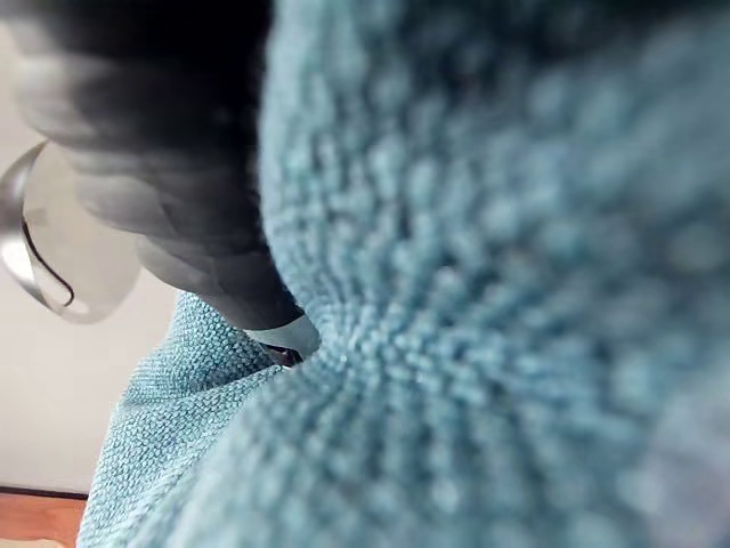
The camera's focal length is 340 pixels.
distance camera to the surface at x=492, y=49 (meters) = 0.039
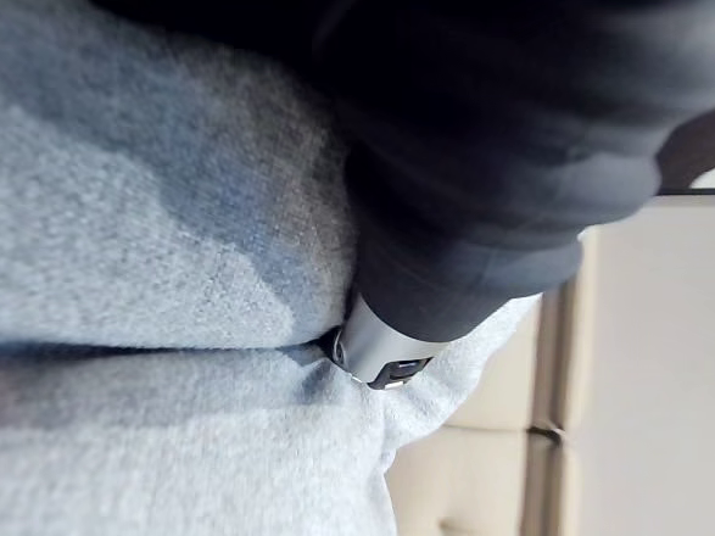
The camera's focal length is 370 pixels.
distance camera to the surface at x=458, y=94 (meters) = 0.045
